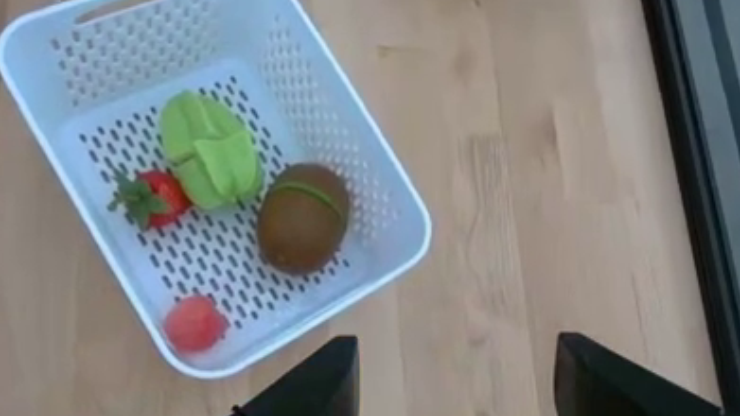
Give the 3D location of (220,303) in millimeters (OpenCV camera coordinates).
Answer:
(-87, 56, 356)

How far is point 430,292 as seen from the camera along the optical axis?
1.304 feet

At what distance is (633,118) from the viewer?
49.8cm

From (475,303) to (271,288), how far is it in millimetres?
135

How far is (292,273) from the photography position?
1.179 feet

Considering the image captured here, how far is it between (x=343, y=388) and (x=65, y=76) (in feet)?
1.037

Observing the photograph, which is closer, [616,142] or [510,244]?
[510,244]

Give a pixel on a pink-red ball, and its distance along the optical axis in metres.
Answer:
[195,322], 0.328 metres

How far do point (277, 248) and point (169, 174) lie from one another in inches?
3.00

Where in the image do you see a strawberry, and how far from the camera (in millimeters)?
(152, 195), 339 millimeters

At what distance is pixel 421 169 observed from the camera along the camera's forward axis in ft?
1.399

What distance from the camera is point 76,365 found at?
326 mm

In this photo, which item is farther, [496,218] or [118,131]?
[496,218]

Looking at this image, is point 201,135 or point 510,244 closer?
point 201,135

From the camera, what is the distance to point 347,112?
0.341 m

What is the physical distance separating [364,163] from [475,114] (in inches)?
5.60

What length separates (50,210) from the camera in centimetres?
34.9

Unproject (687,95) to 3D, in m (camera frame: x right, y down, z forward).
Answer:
(0.265, -0.094, 0.505)

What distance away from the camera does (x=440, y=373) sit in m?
0.380
